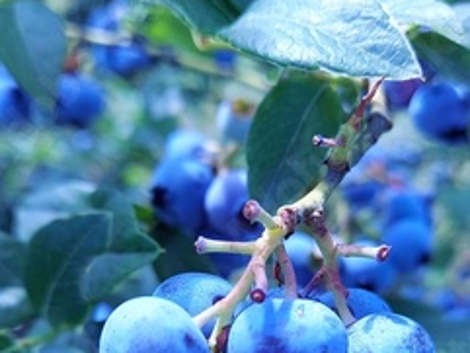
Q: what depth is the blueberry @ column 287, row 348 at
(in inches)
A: 6.7
